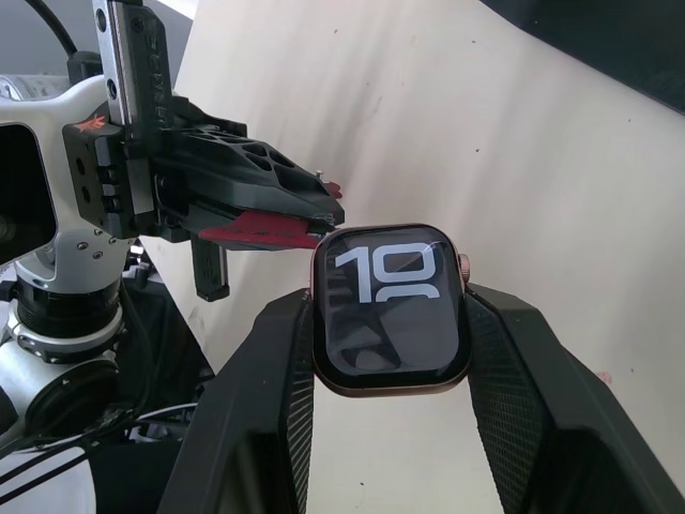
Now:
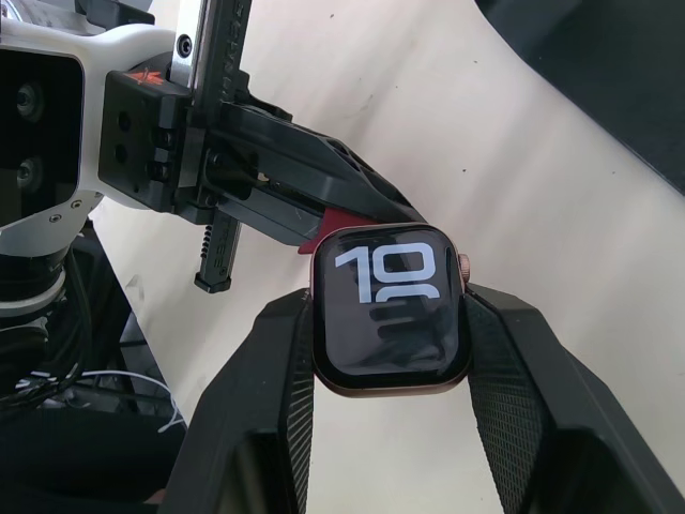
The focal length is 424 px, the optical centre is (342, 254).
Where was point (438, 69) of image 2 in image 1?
[438, 57]
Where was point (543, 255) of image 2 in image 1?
[561, 225]
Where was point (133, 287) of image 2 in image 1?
[194, 319]
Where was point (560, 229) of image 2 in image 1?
[576, 194]
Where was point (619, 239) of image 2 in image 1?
[642, 193]
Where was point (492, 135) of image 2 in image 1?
[497, 110]
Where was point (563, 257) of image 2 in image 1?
[583, 223]
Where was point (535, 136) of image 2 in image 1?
[540, 102]
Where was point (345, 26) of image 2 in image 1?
[350, 37]
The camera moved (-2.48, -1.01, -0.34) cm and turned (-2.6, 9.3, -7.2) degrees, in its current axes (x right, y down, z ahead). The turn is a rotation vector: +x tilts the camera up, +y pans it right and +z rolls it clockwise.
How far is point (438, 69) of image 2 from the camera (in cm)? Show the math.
Same point in image 1: (438, 57)
Lens distortion: small
With the camera's turn undone = (438, 57) rotated by (2.6, -9.3, 7.2) degrees = (394, 48)
Disparity in x = 394 − 438 = -44 px
Pixels from centre = 394 − 342 = 52 px
Depth = (focal length × move right − pixels from centre × move ahead) / disparity = (424 × (-2.48) − 52 × (-0.34)) / (-44) = (-1051.52 − (-17.68)) / (-44) = -1033.84 / (-44) = 23.5 cm
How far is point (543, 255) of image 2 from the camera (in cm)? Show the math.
Same point in image 1: (561, 225)
Lens distortion: small
With the camera's turn undone = (561, 225) rotated by (2.6, -9.3, 7.2) degrees = (483, 230)
Disparity in x = 483 − 543 = -60 px
Pixels from centre = 483 − 342 = 141 px
Depth = (focal length × move right − pixels from centre × move ahead) / disparity = (424 × (-2.48) − 141 × (-0.34)) / (-60) = (-1051.52 − (-47.94)) / (-60) = -1003.58 / (-60) = 16.7 cm
